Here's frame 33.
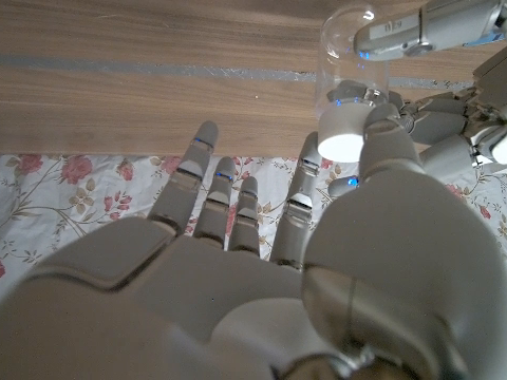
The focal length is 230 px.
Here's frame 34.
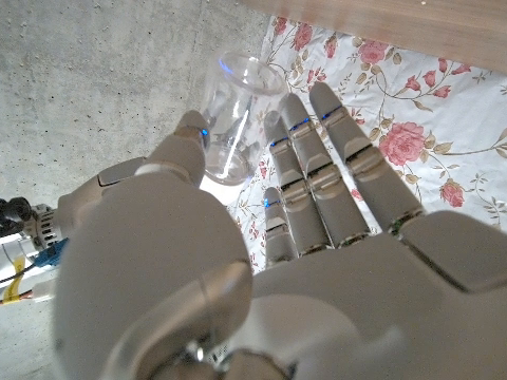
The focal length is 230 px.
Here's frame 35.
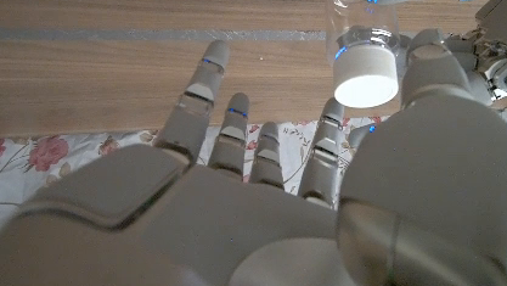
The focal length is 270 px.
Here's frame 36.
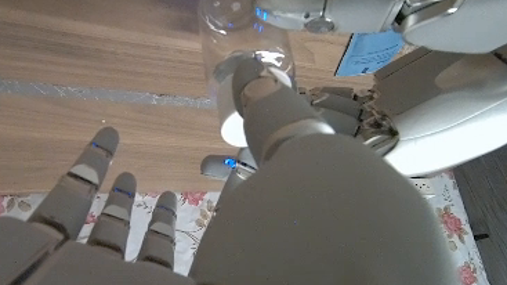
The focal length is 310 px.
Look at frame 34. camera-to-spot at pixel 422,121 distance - 0.420 m.
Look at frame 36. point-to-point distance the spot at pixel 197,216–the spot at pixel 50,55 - 0.412 m.
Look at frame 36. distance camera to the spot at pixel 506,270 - 1.819 m.
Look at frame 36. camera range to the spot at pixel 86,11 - 0.245 m.
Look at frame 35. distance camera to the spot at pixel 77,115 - 0.505 m.
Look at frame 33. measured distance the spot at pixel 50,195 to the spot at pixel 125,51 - 0.386 m.
